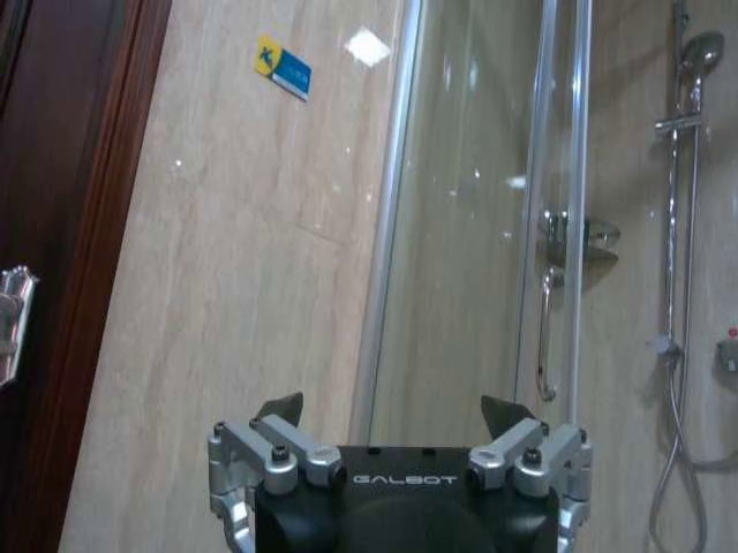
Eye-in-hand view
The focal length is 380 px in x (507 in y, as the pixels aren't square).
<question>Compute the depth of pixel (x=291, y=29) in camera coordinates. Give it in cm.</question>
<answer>around 78.3 cm</answer>
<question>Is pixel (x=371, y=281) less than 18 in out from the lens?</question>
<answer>no</answer>
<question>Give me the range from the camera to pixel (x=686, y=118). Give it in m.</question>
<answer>around 1.123 m</answer>
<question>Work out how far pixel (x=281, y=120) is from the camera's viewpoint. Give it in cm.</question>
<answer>around 76.9 cm</answer>
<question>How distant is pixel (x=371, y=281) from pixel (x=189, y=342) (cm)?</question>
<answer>around 39.3 cm</answer>
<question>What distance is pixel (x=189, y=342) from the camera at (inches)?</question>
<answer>around 26.0 in</answer>
